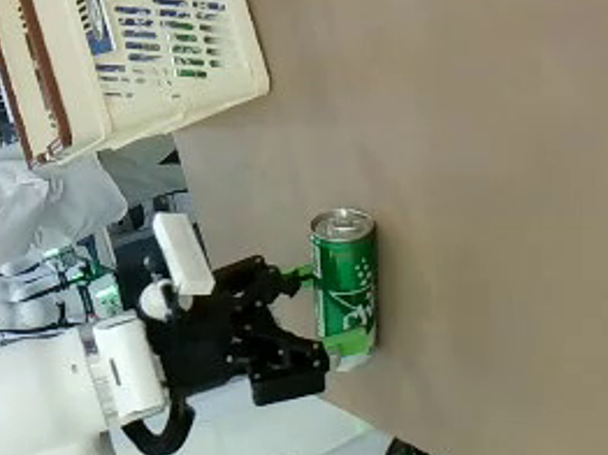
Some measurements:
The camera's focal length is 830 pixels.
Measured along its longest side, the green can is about 139 millimetres.
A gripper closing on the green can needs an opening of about 48 millimetres.
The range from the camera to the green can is 647 millimetres.
